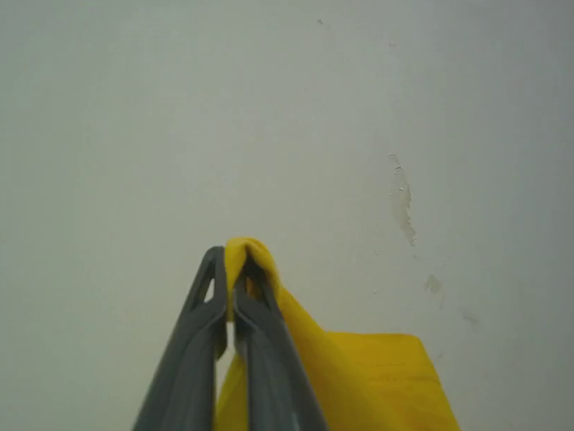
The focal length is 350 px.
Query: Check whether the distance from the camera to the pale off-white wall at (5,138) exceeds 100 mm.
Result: Yes
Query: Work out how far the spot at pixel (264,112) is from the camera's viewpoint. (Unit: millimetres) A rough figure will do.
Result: About 277 mm
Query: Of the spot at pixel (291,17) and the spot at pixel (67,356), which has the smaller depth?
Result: The spot at pixel (67,356)
